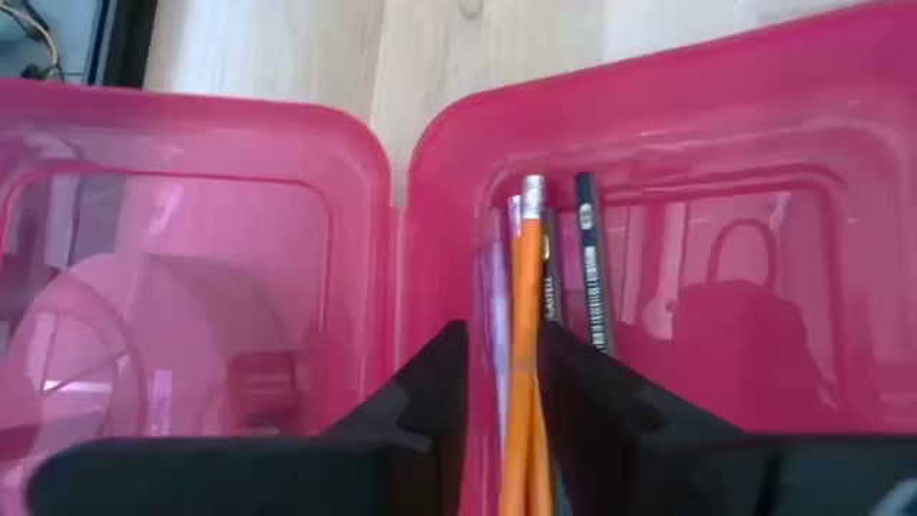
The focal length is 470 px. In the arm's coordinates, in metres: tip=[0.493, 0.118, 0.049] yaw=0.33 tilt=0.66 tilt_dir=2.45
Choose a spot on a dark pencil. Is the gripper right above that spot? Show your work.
Dark pencil: at (591, 273)
Spot straight below the gripper: (547, 346)
Offset right in the image ≈ 0.016 m
Offset up in the image ≈ 0.021 m
Image right, in the arm's axes = (cos(yaw), sin(yaw)) = (cos(0.33), sin(0.33)) = (0.946, 0.324)
Image up, in the arm's axes = (-sin(yaw), cos(yaw)) = (-0.324, 0.946)
Move = offset right × image right + offset up × image up = 0.016 × (0.946, 0.324) + 0.021 × (-0.324, 0.946) = (0.008, 0.025) m
Goal = tip + move = (0.493, 0.118) + (0.008, 0.025) = (0.501, 0.143) m
Length of the move = √(0.008² + 0.025²) = 0.026 m
Lined up (within 0.02 m)? 0.026 ≥ 0.02, so no
